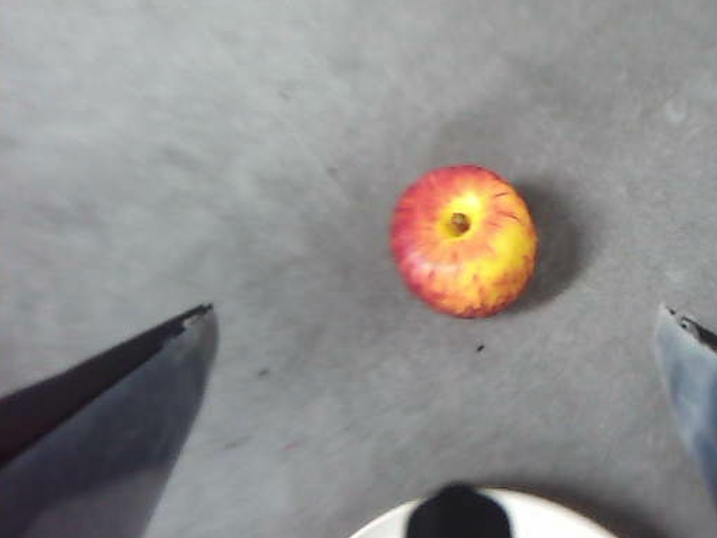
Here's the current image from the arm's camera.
If this image were projected onto a see-through screen, is the plate at pixel <535, 518> on the right or left for viewers behind the screen?
A. left B. right
-> A.
Should the camera pan left to bring the plate at pixel <535, 518> to the centre of the shot?
A. no B. yes
-> A.
